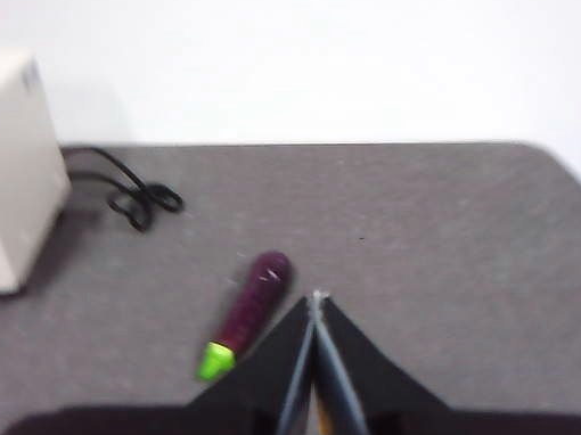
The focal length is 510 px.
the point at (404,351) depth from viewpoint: 497 mm
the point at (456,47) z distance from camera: 807 mm
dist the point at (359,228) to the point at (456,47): 364 mm
